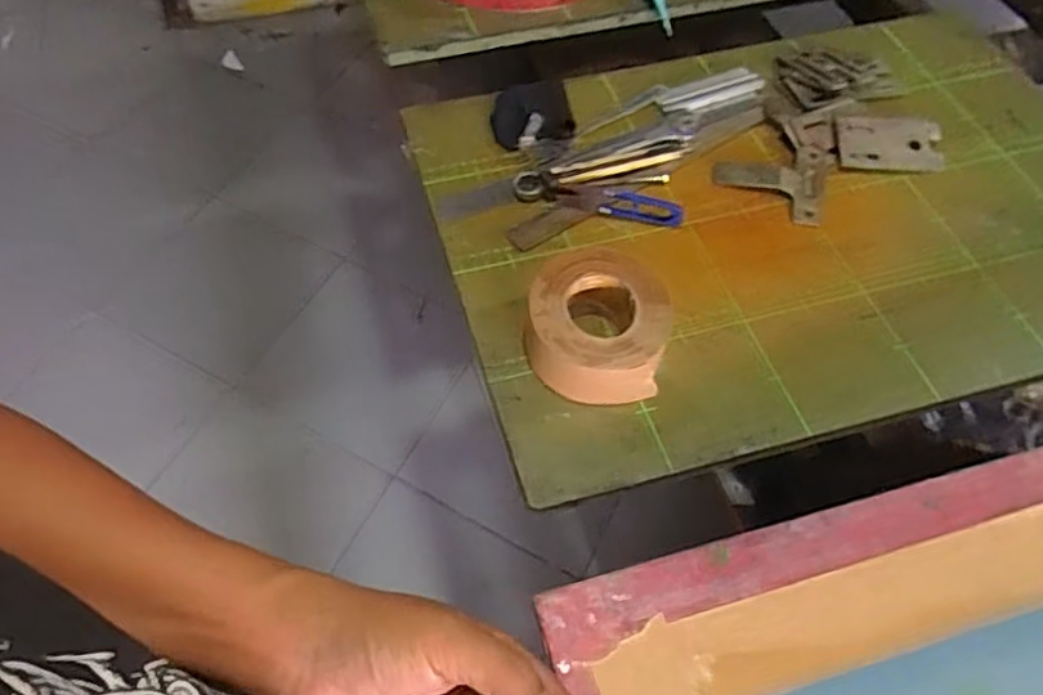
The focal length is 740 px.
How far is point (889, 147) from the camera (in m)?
0.647
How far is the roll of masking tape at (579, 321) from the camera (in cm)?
52.8
